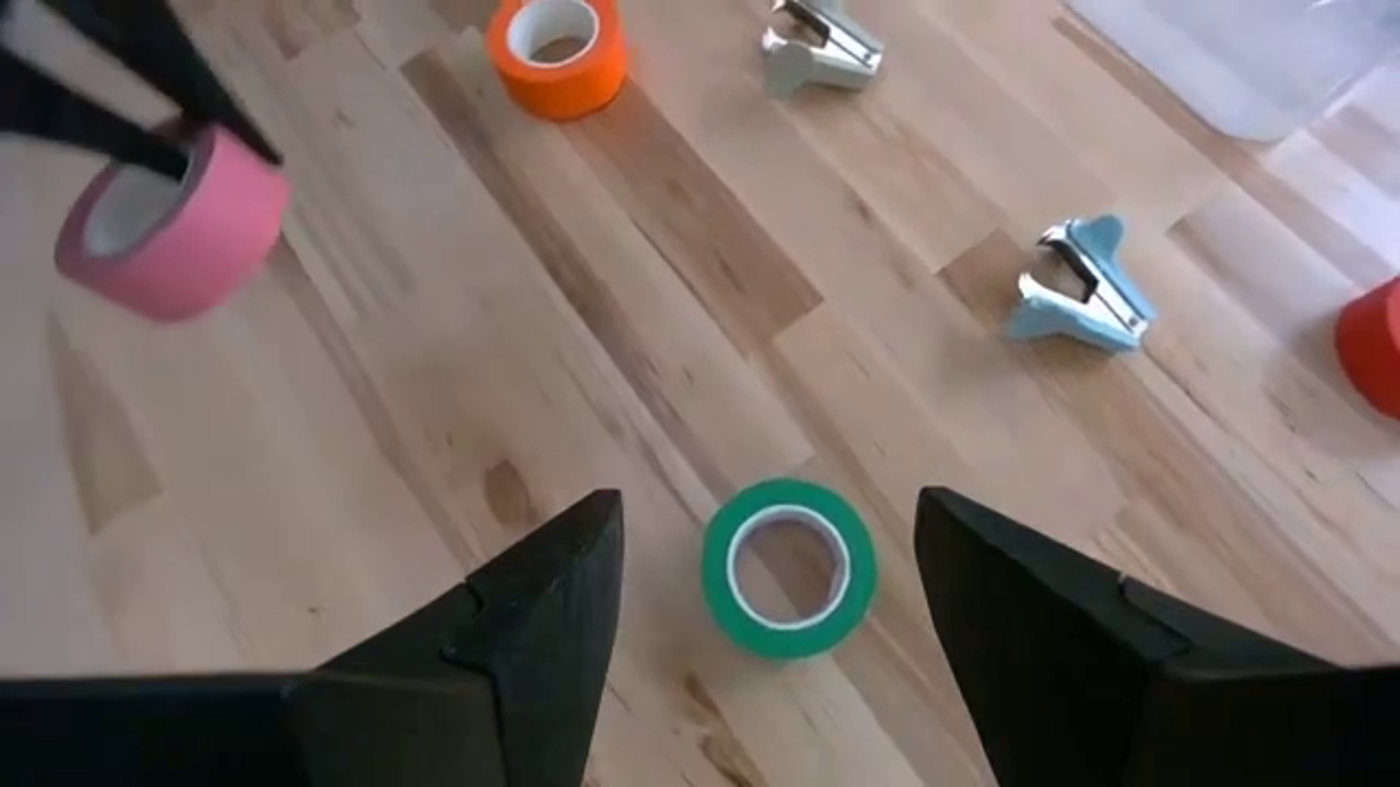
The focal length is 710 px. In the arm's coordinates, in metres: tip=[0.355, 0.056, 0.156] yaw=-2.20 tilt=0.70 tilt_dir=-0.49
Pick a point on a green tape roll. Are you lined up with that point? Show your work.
Green tape roll: at (788, 573)
Where the gripper would land if lowered straight down: (793, 588)
Offset right in the image ≈ -0.002 m
Offset up in the image ≈ 0.006 m
Image right, in the arm's axes = (cos(yaw), sin(yaw)) = (cos(-2.20), sin(-2.20)) = (-0.589, -0.808)
Image up, in the arm's axes = (-sin(yaw), cos(yaw)) = (0.808, -0.589)
Move = offset right * image right + offset up * image up = -0.002 * (-0.589, -0.808) + 0.006 * (0.808, -0.589) = (0.006, -0.002) m
Target = tip + move = (0.355, 0.056) + (0.006, -0.002) = (0.361, 0.054) m
Length of the move = sqrt(0.006^2 + (-0.002)^2) = 0.006 m
Lined up (within 0.02 m)? 0.006 < 0.02, so yes
